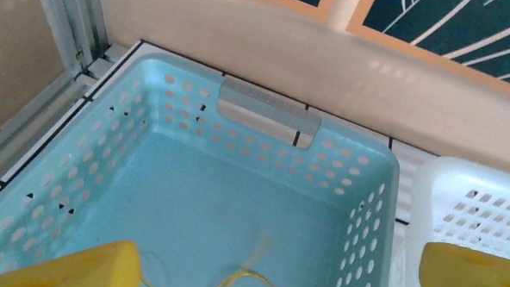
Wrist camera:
If someone looks at a mirrored copy of this photo, which side, left or right, should they search for the white basket at 469,205?
(A) left (B) right
Answer:
A
Was the camera aimed too far right to have the white basket at 469,205 centred?
(A) yes (B) no
Answer:
B
